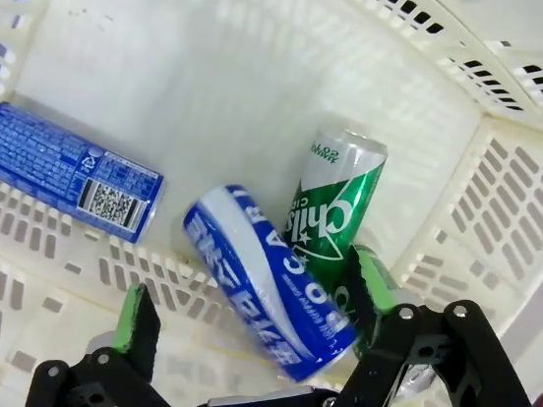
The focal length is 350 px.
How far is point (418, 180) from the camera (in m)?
0.277
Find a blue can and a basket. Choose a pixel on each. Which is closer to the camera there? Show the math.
Blue can: at (288, 311), depth ≈ 20.0 cm
Basket: at (199, 53), depth ≈ 23.2 cm
Comparison: 20.0 < 23.2
Closer to the camera: blue can
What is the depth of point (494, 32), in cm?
13.5
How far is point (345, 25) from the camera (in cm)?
23.1
